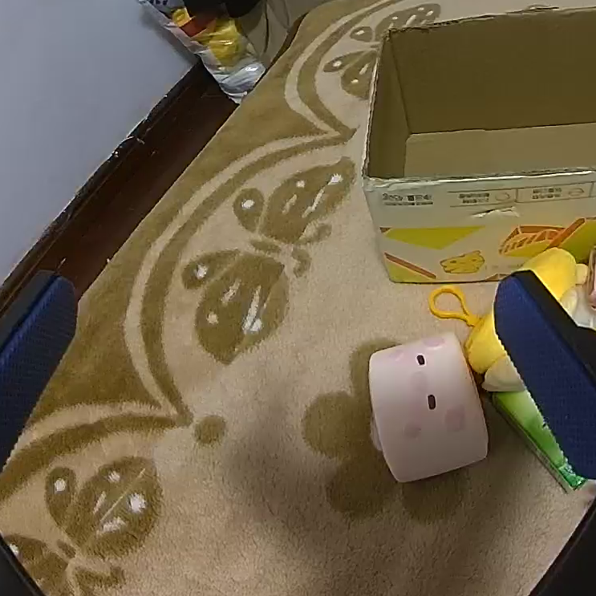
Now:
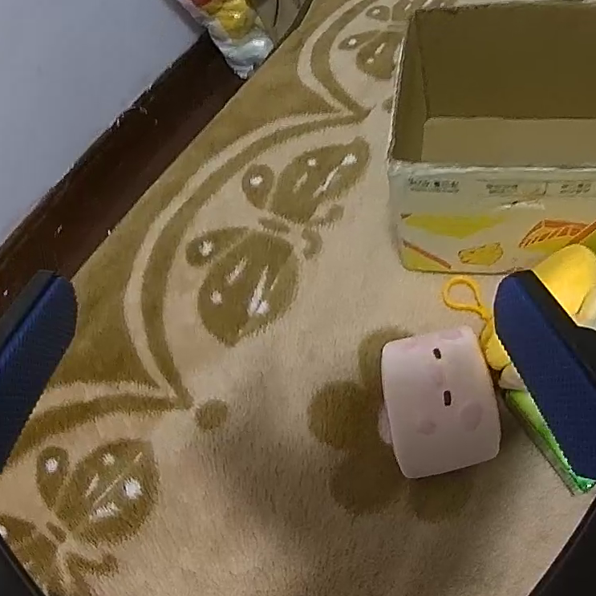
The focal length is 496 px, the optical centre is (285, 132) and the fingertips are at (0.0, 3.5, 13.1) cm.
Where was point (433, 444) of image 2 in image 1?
[420, 448]
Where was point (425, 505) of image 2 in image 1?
[419, 507]
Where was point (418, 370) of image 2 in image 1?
[403, 377]
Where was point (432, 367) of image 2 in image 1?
[416, 373]
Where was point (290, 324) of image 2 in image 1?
[283, 340]
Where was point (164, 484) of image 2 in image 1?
[167, 497]
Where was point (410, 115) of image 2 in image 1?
[387, 133]
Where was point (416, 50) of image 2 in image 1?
[392, 69]
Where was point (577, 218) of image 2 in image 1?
[553, 222]
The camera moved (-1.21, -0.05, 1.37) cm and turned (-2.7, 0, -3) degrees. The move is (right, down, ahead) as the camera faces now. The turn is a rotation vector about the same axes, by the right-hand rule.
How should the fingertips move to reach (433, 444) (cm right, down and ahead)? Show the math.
Match in image 1: (420, 448)
Lens distortion: too large to triangulate
Estimated depth ≈ 19.1 cm
Right of the camera ≈ 7.0 cm
Down from the camera ≈ 14.6 cm
From the fingertips = (right, down, depth) - fingertips = (7.0, 14.6, 19.1) - (0.0, 3.5, 13.1) = (7.0, 11.1, 6.0) cm
Between the fingers? no
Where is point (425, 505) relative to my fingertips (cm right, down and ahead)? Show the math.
Match in image 1: (419, 507)
Lens distortion: too large to triangulate
Estimated depth ≈ 19.7 cm
Right of the camera ≈ 7.3 cm
Down from the camera ≈ 19.6 cm
From the fingertips = (right, down, depth) - fingertips = (7.3, 19.6, 19.7) - (0.0, 3.5, 13.1) = (7.3, 16.1, 6.6) cm
Between the fingers? no
